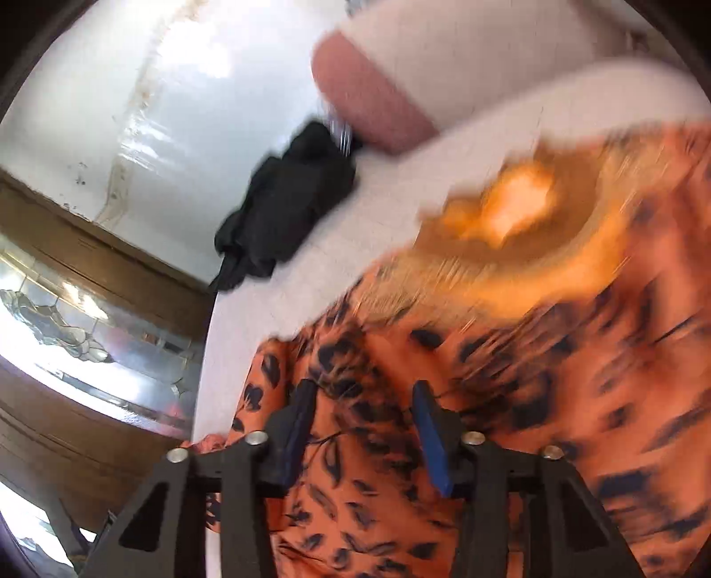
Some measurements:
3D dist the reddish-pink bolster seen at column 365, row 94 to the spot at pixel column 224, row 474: 44.0 cm
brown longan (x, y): not in the image
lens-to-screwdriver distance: no screwdriver visible
